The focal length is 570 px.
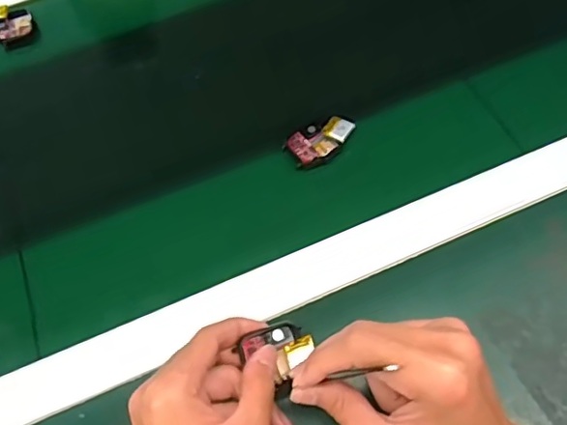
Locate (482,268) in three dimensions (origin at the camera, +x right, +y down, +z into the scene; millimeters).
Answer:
(144, 40, 417)

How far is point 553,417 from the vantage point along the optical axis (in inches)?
14.34

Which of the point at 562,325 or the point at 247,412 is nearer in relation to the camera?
the point at 247,412

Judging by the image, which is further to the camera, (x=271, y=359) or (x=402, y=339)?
(x=271, y=359)

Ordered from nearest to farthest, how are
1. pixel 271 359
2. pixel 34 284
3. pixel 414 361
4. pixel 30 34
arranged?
pixel 414 361 → pixel 271 359 → pixel 34 284 → pixel 30 34

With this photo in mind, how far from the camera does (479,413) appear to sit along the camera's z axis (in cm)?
28.9

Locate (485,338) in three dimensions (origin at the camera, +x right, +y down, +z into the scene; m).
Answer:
(0.139, 0.087, 0.394)

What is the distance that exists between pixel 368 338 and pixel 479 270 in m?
0.157

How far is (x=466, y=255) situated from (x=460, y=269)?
0.012 meters

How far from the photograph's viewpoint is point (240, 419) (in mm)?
321

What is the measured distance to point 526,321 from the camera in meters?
0.395

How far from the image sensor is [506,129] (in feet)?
2.117

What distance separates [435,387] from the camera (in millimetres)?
277

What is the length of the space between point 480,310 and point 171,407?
0.728 ft

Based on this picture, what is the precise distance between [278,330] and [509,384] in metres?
0.156

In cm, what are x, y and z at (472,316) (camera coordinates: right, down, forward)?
(13.2, 7.3, 40.1)

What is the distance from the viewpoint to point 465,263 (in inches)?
16.52

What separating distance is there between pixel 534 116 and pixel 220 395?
1.531ft

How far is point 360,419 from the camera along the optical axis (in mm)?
315

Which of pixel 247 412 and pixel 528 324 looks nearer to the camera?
pixel 247 412

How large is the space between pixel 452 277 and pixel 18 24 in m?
0.491

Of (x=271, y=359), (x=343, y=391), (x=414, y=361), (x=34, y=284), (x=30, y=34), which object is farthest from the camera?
(x=30, y=34)

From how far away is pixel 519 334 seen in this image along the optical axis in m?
0.391
